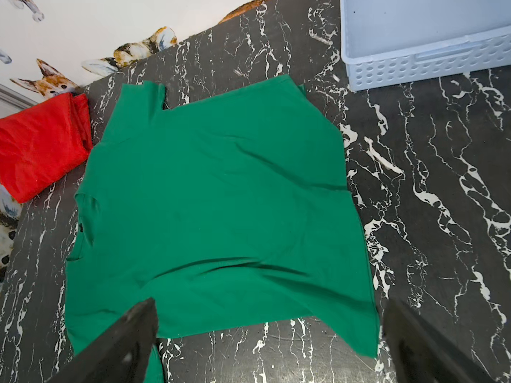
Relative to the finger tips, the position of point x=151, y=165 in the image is higher.
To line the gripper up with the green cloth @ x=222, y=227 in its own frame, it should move 8.8 cm to the left and 17.5 cm down.
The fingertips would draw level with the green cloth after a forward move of 27.6 cm.
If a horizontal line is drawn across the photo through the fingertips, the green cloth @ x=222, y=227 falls above it.
